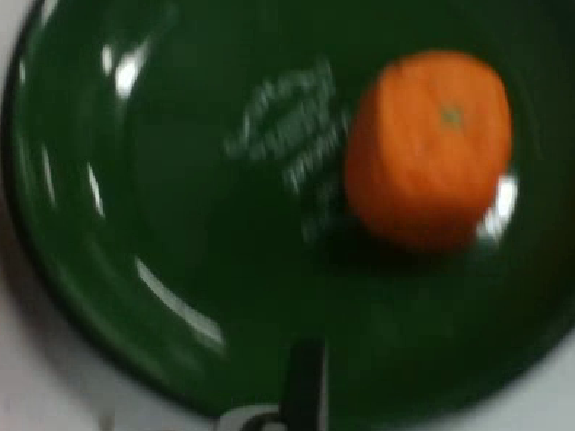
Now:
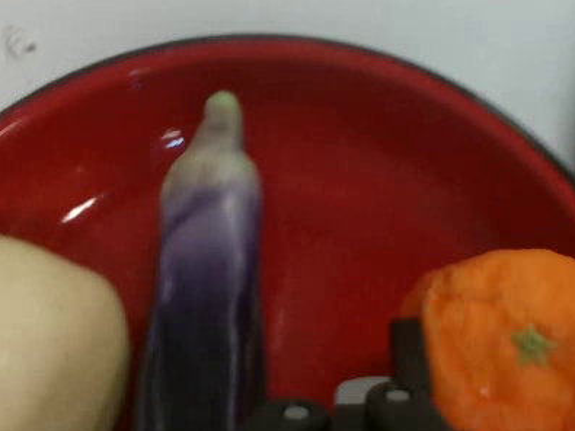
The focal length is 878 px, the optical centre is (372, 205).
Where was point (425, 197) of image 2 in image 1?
out of view
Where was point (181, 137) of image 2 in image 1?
out of view
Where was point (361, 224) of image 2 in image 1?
out of view
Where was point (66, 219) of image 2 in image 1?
out of view
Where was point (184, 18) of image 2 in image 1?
out of view
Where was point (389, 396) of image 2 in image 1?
on the gripper
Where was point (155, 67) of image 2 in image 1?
out of view
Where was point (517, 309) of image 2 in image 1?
moved
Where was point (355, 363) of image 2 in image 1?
out of view
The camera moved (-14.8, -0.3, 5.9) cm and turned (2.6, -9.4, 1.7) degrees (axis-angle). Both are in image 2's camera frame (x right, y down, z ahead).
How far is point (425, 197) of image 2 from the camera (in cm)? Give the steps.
In image 1: out of view, so can't triangulate
Depth by eye ~ 27.6 cm
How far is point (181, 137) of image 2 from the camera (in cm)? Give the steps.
In image 1: out of view, so can't triangulate
Depth by eye ~ 28.6 cm
